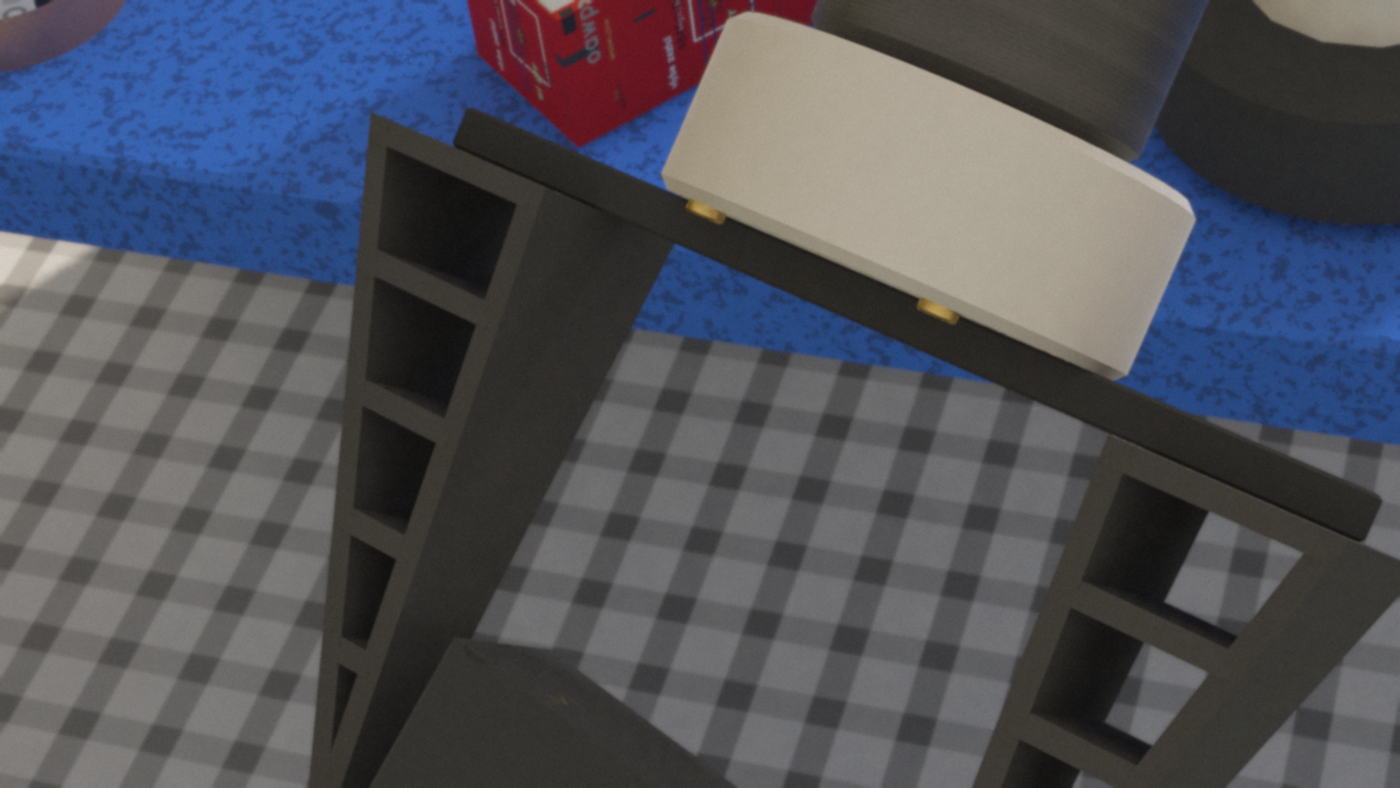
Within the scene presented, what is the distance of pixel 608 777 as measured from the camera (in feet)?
1.102

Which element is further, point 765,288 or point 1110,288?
point 765,288

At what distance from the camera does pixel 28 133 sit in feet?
2.020

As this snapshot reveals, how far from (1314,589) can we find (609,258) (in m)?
0.113

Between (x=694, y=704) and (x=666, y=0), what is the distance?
0.951 m

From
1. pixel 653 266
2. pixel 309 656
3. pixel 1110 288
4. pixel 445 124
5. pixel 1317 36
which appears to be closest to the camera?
pixel 1110 288

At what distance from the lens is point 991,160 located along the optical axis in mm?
310

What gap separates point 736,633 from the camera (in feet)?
5.014

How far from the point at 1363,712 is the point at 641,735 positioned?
3.806 feet

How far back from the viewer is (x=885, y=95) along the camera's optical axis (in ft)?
1.022

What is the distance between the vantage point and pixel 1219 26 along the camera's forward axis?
54.5cm

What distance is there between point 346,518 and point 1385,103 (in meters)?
0.255

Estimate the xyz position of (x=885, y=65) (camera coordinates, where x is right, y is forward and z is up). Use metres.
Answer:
(0.021, 0.312, 0.038)

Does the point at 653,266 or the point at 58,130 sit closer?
the point at 653,266

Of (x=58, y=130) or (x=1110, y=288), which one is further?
(x=58, y=130)

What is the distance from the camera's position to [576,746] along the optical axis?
0.339 m

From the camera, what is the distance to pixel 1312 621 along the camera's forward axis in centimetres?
30.4

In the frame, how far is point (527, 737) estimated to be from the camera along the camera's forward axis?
0.342 meters

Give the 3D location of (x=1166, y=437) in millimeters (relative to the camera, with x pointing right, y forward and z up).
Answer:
(55, 319, -5)

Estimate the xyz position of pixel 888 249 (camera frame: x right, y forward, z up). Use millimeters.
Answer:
(22, 311, 17)

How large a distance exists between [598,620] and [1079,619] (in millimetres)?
1240

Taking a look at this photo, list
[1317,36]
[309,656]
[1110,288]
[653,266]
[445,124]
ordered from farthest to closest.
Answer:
[309,656] > [445,124] > [1317,36] > [653,266] > [1110,288]

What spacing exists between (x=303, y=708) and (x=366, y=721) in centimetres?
118.4
